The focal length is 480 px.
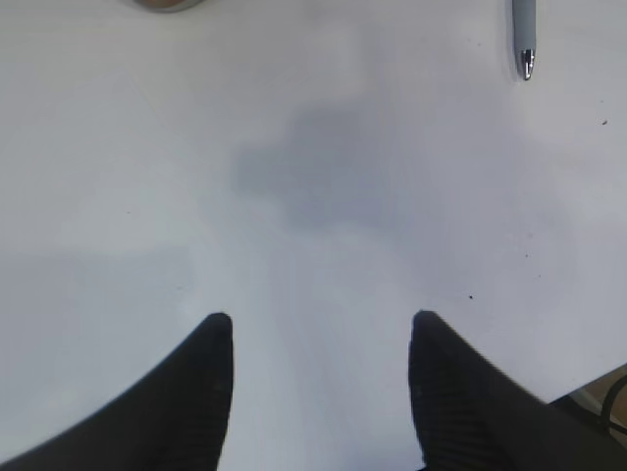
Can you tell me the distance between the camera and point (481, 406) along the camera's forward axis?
79 millimetres

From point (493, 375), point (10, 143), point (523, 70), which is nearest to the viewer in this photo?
point (493, 375)

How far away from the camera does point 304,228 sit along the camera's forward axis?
262mm

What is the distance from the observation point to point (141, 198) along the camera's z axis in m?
0.254

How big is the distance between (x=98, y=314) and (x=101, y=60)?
134 millimetres

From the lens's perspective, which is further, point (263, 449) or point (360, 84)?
point (360, 84)

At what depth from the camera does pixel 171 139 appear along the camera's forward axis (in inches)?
10.13

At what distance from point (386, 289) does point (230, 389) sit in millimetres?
159

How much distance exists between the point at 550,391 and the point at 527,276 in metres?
0.063

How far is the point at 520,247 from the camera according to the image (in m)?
0.274

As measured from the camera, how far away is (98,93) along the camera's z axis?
0.255 m

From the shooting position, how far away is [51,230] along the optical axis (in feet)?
0.812

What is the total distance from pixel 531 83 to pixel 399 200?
0.349ft

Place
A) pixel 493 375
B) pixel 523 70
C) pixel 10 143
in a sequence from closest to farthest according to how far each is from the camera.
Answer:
1. pixel 493 375
2. pixel 10 143
3. pixel 523 70

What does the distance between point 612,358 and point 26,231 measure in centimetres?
32.2

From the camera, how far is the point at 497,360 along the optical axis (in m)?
0.268

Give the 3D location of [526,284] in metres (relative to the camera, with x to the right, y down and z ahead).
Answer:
(0.119, 0.027, 0.273)

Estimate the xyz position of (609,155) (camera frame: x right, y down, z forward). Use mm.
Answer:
(174, -47, 284)

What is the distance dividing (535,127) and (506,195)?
0.147 ft

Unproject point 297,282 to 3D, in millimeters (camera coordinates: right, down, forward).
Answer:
(-8, 25, 259)

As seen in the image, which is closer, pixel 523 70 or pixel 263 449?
pixel 263 449

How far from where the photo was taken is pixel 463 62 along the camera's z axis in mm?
279
